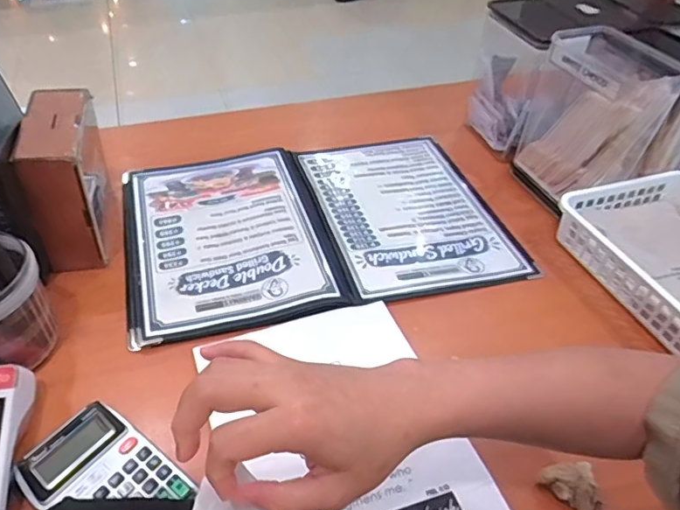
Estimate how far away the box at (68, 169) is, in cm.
62.0
